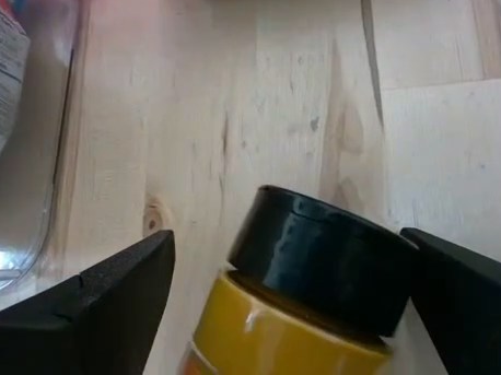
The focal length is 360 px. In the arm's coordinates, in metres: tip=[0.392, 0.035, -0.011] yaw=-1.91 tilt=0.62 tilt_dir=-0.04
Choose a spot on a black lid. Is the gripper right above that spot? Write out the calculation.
Black lid: pixel (325, 260)
Going straight down, the gripper lands at: (289, 243)
Gap right in the image ≈ 0.011 m
Gap up in the image ≈ -0.005 m
Image right, in the arm's axes = (cos(yaw), sin(yaw)) = (cos(-1.91), sin(-1.91)) = (-0.333, -0.943)
Image up, in the arm's axes = (-sin(yaw), cos(yaw)) = (0.943, -0.333)
Move = gap right · image right + gap up · image up = 0.011 · (-0.333, -0.943) + (-0.005) · (0.943, -0.333) = (-0.008, -0.009) m
Target = tip + move = (0.392, 0.035) + (-0.008, -0.009) = (0.384, 0.026) m
Distance to move = √((-0.008)² + (-0.009)²) = 0.012 m
Lined up (within 0.02 m)? 0.012 < 0.02, so yes
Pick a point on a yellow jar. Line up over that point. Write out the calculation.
Yellow jar: pixel (265, 337)
Going straight down, the gripper lands at: (289, 243)
Gap right in the image ≈ -0.002 m
Gap up in the image ≈ -0.022 m
Image right, in the arm's axes = (cos(yaw), sin(yaw)) = (cos(-1.91), sin(-1.91)) = (-0.333, -0.943)
Image up, in the arm's axes = (-sin(yaw), cos(yaw)) = (0.943, -0.333)
Move = gap right · image right + gap up · image up = -0.002 · (-0.333, -0.943) + (-0.022) · (0.943, -0.333) = (-0.020, 0.009) m
Target = tip + move = (0.392, 0.035) + (-0.020, 0.009) = (0.372, 0.044) m
Distance to move = √((-0.020)² + 0.009²) = 0.022 m
Lined up already (within 0.02 m)? 0.022 ≥ 0.02, so no
